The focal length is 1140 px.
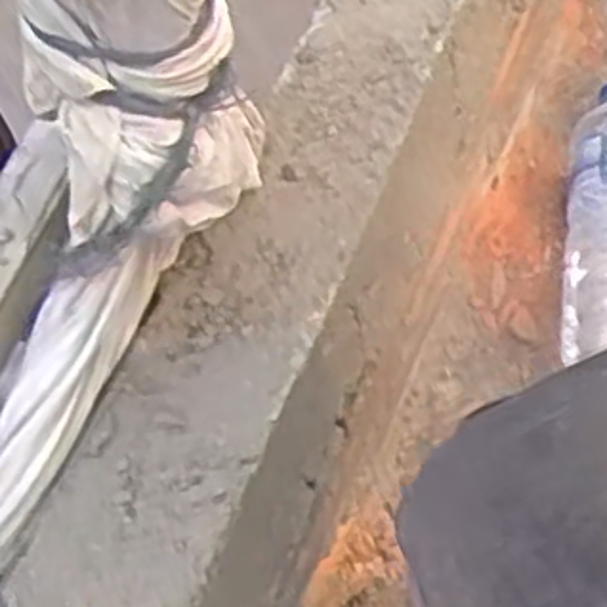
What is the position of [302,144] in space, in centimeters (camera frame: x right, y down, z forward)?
(0.0, -10.4, 75.4)

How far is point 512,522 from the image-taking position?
36.3 cm

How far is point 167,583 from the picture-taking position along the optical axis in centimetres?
60.4

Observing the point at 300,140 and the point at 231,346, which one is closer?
the point at 231,346

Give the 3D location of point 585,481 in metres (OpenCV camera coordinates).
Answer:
(0.090, 0.057, 0.358)

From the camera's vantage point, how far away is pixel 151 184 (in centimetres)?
58.0

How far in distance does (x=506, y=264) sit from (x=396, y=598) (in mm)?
328

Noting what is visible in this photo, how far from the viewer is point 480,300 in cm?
104.5

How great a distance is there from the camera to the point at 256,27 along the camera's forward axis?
4.835 ft

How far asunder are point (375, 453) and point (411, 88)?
0.337 metres

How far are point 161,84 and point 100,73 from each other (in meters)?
0.029

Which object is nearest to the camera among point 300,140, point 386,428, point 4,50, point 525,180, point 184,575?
point 184,575

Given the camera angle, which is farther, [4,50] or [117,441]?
[4,50]

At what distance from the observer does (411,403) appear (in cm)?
99.3

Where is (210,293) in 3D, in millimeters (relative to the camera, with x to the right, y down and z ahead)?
(-56, -6, 700)

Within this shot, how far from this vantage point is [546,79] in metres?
1.138

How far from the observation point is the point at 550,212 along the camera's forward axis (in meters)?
1.084

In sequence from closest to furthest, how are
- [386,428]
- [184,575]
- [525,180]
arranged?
[184,575]
[386,428]
[525,180]

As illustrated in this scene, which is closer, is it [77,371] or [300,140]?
[77,371]

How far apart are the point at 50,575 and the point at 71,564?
0.040 feet

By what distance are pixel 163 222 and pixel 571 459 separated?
0.979 feet

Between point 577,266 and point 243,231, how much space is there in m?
0.442

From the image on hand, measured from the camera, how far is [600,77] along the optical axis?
1.178 m
